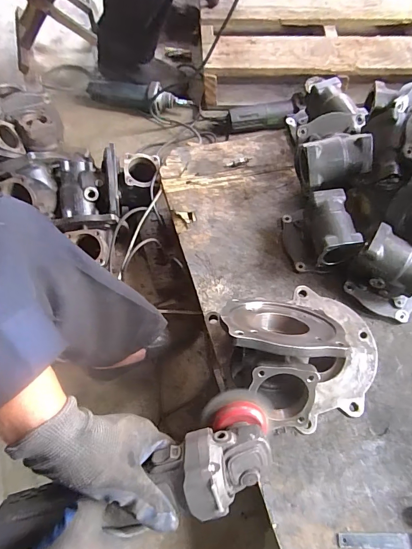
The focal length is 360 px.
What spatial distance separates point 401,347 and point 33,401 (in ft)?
2.06

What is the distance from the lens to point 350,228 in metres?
0.65

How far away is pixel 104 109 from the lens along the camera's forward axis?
1146 millimetres

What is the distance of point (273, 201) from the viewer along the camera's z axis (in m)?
0.81

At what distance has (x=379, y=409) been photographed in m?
0.59

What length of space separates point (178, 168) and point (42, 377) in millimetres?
615

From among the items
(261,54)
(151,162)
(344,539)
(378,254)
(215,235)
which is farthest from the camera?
(261,54)

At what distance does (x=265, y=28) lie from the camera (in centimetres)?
119.4

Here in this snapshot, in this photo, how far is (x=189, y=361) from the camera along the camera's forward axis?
77.6 centimetres

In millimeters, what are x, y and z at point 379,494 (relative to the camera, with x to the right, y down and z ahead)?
(291, 370, 526)

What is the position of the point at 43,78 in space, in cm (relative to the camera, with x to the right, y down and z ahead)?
(-46.6, -55.2, 119.7)

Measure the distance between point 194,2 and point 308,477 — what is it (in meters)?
1.51

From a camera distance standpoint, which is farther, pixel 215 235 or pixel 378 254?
pixel 215 235

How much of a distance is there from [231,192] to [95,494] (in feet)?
2.16

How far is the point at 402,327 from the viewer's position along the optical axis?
26.25 inches

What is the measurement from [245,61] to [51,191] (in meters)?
0.63

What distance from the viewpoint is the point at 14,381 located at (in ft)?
0.92

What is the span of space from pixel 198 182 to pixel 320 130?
0.891 ft

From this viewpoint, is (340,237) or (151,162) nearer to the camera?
(340,237)

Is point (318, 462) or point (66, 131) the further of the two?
point (66, 131)

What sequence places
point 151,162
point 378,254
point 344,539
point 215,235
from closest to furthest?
point 344,539 < point 378,254 < point 215,235 < point 151,162

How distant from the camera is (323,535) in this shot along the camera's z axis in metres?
0.49

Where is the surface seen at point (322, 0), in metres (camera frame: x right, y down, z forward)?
(0.374, -0.826, 1.229)
